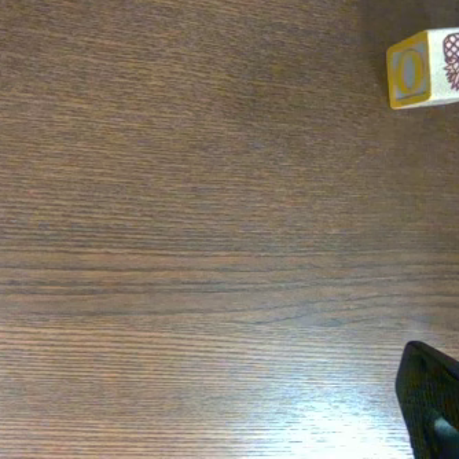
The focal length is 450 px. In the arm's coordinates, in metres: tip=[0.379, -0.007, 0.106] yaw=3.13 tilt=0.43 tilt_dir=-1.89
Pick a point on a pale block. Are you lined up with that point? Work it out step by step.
Pale block: pixel (439, 68)
Going straight down, the gripper lands at: (146, 272)
Gap right in the picture ≈ 0.124 m
Gap up in the picture ≈ 0.092 m
Picture right, in the arm's axes = (cos(yaw), sin(yaw)) = (cos(3.13), sin(3.13)) = (-1.000, 0.012)
Picture up, in the arm's axes = (-sin(yaw), cos(yaw)) = (-0.012, -1.000)
Move = gap right · picture right + gap up · picture up = 0.124 · (-1.000, 0.012) + 0.092 · (-0.012, -1.000) = (-0.125, -0.091) m
Goal = tip + move = (0.379, -0.007) + (-0.125, -0.091) = (0.254, -0.098) m
Distance to move = √((-0.125)² + (-0.091)²) = 0.155 m
Lined up (within 0.02 m)? 0.155 ≥ 0.02, so no
